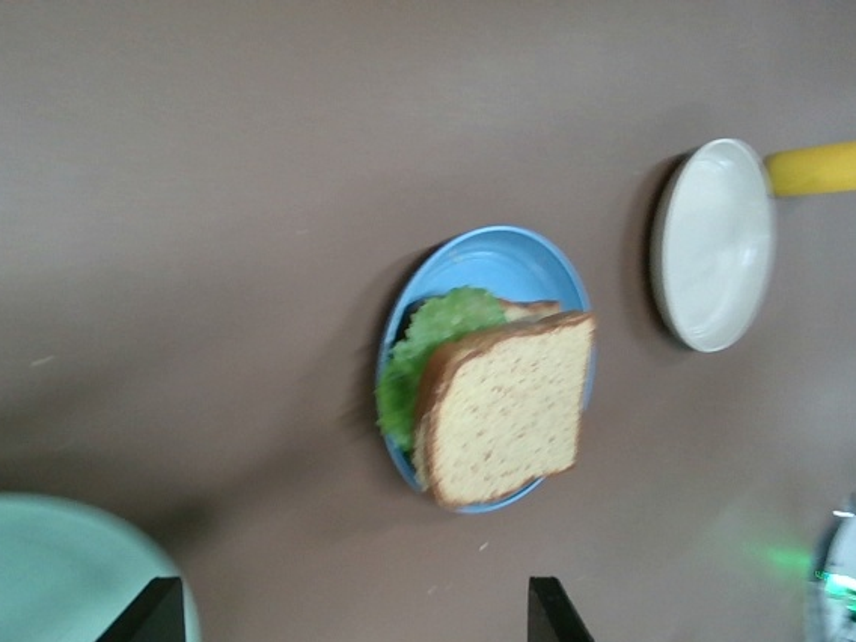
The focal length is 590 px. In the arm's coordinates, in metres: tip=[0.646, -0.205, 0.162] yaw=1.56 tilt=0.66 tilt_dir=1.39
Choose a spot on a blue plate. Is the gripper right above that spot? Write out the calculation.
Blue plate: at (513, 262)
Spot straight below the gripper: (166, 437)
Offset right in the image ≈ 0.250 m
Offset up in the image ≈ 0.084 m
Image right, in the arm's axes = (cos(yaw), sin(yaw)) = (cos(1.56), sin(1.56)) = (0.011, 1.000)
Image up, in the arm's axes = (-sin(yaw), cos(yaw)) = (-1.000, 0.011)
Move = offset right * image right + offset up * image up = 0.250 * (0.011, 1.000) + 0.084 * (-1.000, 0.011) = (-0.081, 0.251) m
Target = tip + move = (0.646, -0.205) + (-0.081, 0.251) = (0.565, 0.046) m
Length of the move = sqrt((-0.081)^2 + 0.251^2) = 0.264 m
Lined up (within 0.02 m)? 0.264 >= 0.02, so no
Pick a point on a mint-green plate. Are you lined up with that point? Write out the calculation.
Mint-green plate: at (20, 579)
Spot straight below the gripper: (166, 437)
Offset right in the image ≈ -0.073 m
Offset up in the image ≈ -0.052 m
Image right, in the arm's axes = (cos(yaw), sin(yaw)) = (cos(1.56), sin(1.56)) = (0.011, 1.000)
Image up, in the arm's axes = (-sin(yaw), cos(yaw)) = (-1.000, 0.011)
Move = offset right * image right + offset up * image up = -0.073 * (0.011, 1.000) + (-0.052) * (-1.000, 0.011) = (0.051, -0.074) m
Target = tip + move = (0.646, -0.205) + (0.051, -0.074) = (0.697, -0.279) m
Length of the move = sqrt(0.051^2 + (-0.074)^2) = 0.090 m
Lined up (within 0.02 m)? 0.090 >= 0.02, so no
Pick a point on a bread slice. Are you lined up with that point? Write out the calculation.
Bread slice: at (502, 391)
Spot straight below the gripper: (166, 437)
Offset right in the image ≈ 0.178 m
Offset up in the image ≈ 0.009 m
Image right, in the arm's axes = (cos(yaw), sin(yaw)) = (cos(1.56), sin(1.56)) = (0.011, 1.000)
Image up, in the arm's axes = (-sin(yaw), cos(yaw)) = (-1.000, 0.011)
Move = offset right * image right + offset up * image up = 0.178 * (0.011, 1.000) + 0.009 * (-1.000, 0.011) = (-0.007, 0.178) m
Target = tip + move = (0.646, -0.205) + (-0.007, 0.178) = (0.639, -0.027) m
Length of the move = sqrt((-0.007)^2 + 0.178^2) = 0.178 m
Lined up (within 0.02 m)? 0.178 >= 0.02, so no
